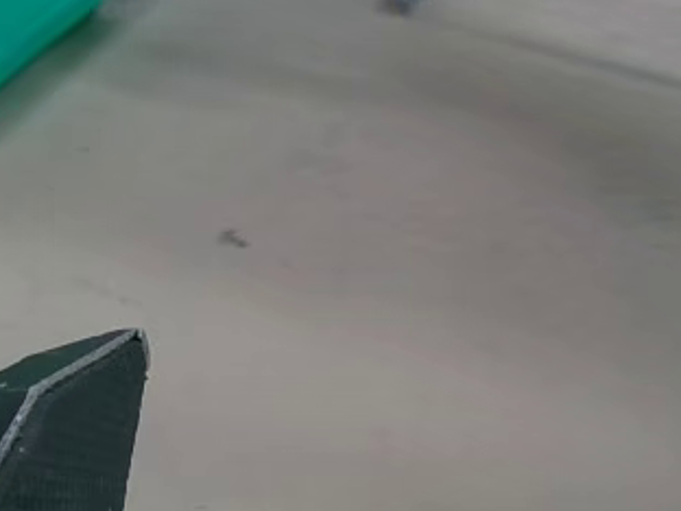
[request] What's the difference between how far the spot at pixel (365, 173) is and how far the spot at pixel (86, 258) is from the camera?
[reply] 1.3in.
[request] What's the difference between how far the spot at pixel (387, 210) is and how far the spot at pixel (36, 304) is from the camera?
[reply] 1.4in.
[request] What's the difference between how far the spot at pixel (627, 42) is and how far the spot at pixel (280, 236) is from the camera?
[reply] 4.5in.
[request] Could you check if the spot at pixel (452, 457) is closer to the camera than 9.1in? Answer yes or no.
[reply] yes
